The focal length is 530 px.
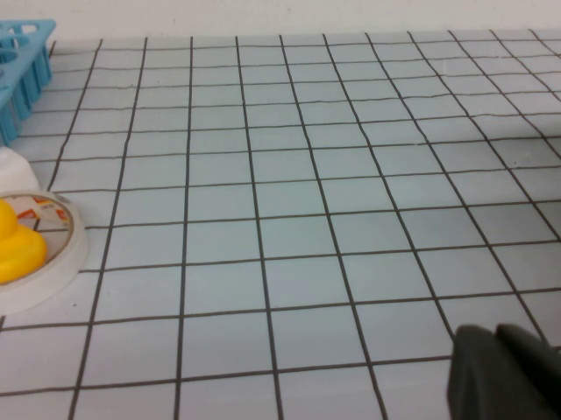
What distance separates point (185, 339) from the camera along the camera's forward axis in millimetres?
284

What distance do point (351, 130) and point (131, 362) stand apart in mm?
270

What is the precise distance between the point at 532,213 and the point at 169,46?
1.272ft

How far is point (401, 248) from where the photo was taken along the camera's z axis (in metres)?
0.344

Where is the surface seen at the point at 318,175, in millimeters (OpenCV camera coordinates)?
(34, -31, 401)

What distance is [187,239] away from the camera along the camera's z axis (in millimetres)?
343

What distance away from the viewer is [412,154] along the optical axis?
0.427 metres

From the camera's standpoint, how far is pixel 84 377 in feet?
0.868

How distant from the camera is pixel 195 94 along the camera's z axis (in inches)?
19.24

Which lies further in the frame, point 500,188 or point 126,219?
point 500,188

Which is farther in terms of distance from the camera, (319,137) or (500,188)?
(319,137)

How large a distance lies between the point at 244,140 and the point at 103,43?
0.232 m

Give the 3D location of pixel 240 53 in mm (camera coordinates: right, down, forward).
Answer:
(-35, -171, 556)

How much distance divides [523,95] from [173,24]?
36.1 cm

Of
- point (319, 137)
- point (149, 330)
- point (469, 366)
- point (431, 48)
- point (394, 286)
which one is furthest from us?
point (431, 48)

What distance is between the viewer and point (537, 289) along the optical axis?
32.1 cm

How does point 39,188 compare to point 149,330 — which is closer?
point 149,330

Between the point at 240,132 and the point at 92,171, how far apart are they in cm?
12.3

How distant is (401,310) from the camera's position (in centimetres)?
30.5

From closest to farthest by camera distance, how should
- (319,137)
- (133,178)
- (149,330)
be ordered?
1. (149,330)
2. (133,178)
3. (319,137)

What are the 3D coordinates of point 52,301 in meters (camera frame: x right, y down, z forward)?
(-0.124, 0.048, 0.299)

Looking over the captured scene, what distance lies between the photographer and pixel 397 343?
0.287 meters

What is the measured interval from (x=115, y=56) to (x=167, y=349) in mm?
363
